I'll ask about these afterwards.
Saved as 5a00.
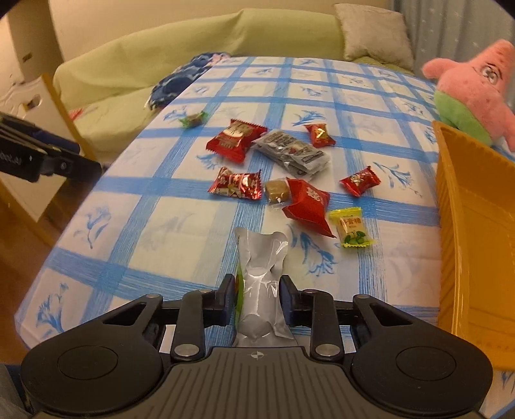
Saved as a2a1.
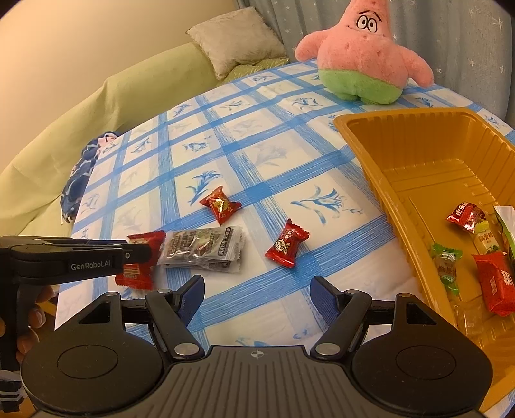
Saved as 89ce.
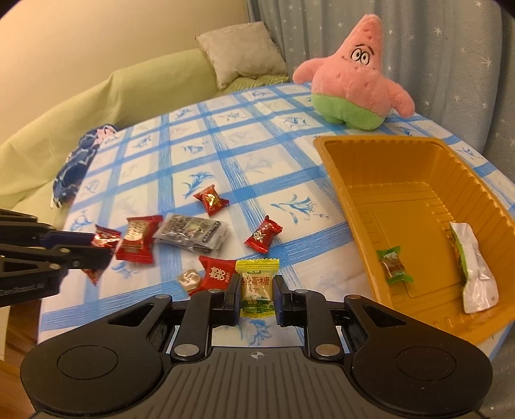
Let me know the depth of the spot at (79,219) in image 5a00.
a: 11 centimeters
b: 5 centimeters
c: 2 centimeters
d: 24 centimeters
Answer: d: 24 centimeters
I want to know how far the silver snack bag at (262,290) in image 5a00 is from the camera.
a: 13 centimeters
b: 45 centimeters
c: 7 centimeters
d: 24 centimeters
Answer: a: 13 centimeters
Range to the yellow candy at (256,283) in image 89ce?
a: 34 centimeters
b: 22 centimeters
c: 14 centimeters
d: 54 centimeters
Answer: c: 14 centimeters
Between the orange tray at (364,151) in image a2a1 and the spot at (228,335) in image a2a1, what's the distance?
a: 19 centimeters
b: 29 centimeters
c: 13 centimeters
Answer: a: 19 centimeters
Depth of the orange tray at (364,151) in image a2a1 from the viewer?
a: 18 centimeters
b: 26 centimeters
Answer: a: 18 centimeters
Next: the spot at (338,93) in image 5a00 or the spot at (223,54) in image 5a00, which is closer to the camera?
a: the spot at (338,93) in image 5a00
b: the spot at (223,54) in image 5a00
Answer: a: the spot at (338,93) in image 5a00
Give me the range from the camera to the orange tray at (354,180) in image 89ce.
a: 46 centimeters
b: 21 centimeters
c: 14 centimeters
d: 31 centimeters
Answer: d: 31 centimeters
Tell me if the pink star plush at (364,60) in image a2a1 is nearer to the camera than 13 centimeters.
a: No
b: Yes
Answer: a: No
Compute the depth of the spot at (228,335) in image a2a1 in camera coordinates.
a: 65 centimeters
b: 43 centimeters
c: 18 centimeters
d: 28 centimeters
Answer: c: 18 centimeters
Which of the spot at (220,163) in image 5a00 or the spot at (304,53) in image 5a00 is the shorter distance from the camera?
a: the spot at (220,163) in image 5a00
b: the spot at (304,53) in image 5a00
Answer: a: the spot at (220,163) in image 5a00
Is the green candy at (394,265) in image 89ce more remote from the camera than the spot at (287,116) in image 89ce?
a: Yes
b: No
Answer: b: No
